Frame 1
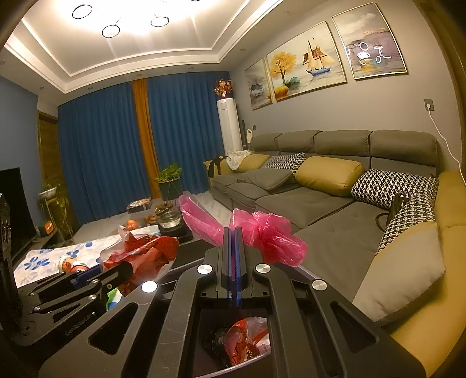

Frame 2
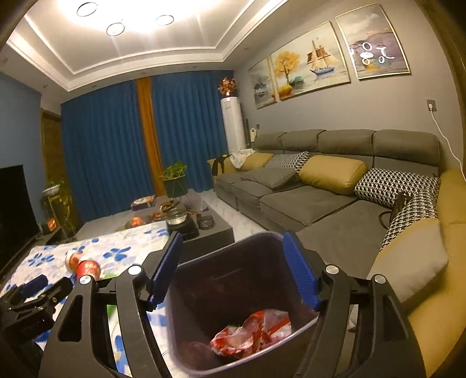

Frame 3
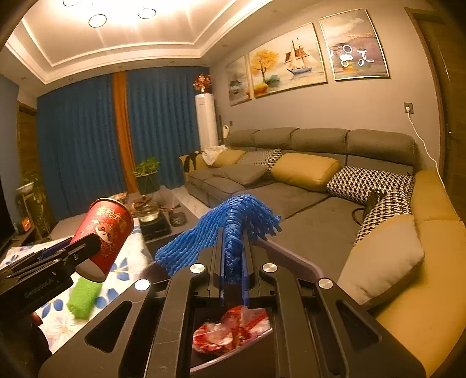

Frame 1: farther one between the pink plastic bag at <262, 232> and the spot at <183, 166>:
the spot at <183, 166>
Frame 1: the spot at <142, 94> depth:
9.1 feet
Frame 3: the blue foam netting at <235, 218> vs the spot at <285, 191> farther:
the spot at <285, 191>
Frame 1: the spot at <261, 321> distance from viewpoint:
1.0 feet
